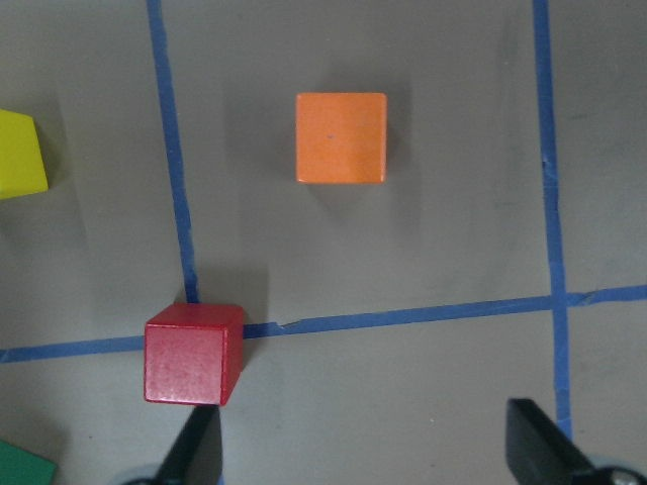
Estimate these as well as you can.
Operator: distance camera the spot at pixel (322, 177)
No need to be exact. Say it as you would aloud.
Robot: two hundred fifty-eight millimetres
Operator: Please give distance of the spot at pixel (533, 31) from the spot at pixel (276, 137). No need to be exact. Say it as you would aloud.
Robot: one hundred seventy-five millimetres
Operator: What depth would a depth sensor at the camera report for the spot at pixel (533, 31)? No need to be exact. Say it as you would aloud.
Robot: two hundred ninety-three millimetres
